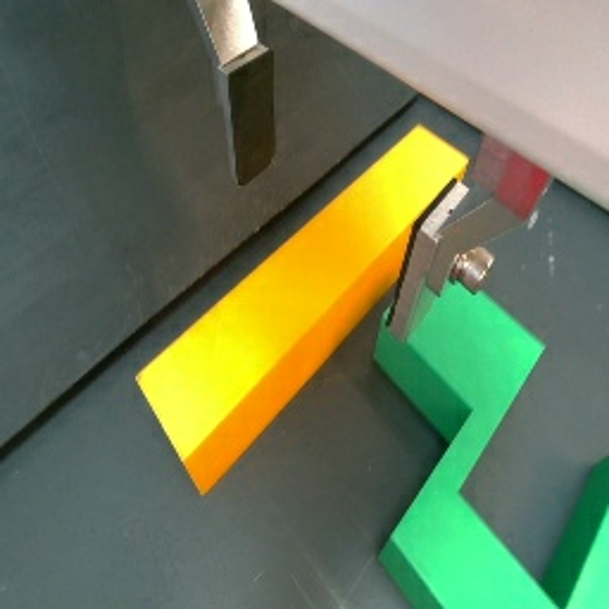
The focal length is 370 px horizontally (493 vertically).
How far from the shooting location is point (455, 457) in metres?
0.15

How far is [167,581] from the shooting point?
153 millimetres

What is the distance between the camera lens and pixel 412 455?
0.580 feet

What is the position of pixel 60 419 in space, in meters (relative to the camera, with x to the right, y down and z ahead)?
(-0.119, 0.042, 0.185)

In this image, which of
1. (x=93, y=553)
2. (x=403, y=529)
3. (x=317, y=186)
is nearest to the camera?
(x=403, y=529)

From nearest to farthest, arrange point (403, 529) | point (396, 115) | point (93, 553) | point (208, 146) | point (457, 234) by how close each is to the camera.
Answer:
point (457, 234) → point (403, 529) → point (93, 553) → point (208, 146) → point (396, 115)

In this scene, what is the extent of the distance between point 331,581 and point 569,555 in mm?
93

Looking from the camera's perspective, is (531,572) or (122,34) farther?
(122,34)

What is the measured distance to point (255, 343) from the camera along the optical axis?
162 millimetres

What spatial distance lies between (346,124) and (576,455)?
0.661 ft

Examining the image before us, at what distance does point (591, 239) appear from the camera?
24.1cm

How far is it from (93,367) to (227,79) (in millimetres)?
134

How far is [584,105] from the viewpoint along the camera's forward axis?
0.05m

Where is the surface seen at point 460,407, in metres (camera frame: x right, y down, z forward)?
(0.070, 0.033, 0.160)

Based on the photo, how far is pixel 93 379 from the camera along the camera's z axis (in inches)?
7.69

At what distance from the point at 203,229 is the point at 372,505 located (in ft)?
0.47

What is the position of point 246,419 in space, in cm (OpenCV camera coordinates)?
(-2.2, 3.7, 16.2)

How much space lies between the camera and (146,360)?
20.0 cm

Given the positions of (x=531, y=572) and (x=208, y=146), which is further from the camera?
(x=208, y=146)

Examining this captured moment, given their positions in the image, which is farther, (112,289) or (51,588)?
(112,289)

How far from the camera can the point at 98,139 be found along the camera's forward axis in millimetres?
186

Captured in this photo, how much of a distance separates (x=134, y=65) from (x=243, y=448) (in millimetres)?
158

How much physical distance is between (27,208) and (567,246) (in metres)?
0.31
